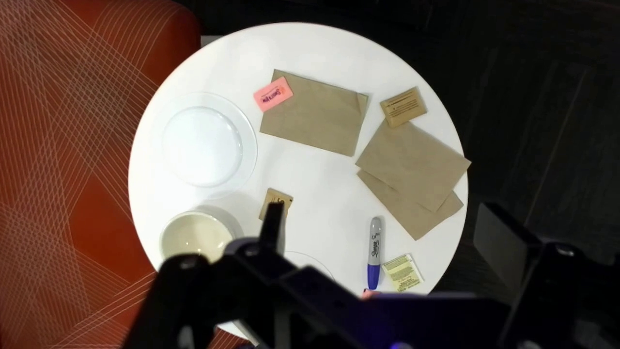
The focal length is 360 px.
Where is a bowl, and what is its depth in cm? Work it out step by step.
Location: (196, 235)
Endpoints: (161, 234), (232, 238)
Span in pixels = √((232 − 161)² + (238 − 234)²) = 71 px
Actual span ≈ 11.9 cm
Depth = focal length × actual span / span in pixels = 360 × 11.9 / 71 = 60.3 cm
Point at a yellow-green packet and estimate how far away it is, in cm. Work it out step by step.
Location: (402, 272)
Endpoints: (390, 279), (416, 266)
Span in pixels = √((416 − 390)² + (279 − 266)²) = 29 px
Actual span ≈ 5.4 cm
Depth = focal length × actual span / span in pixels = 360 × 5.4 / 29 = 67.0 cm
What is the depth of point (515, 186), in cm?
141.4
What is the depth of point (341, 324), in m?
0.077
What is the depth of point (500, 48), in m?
1.294
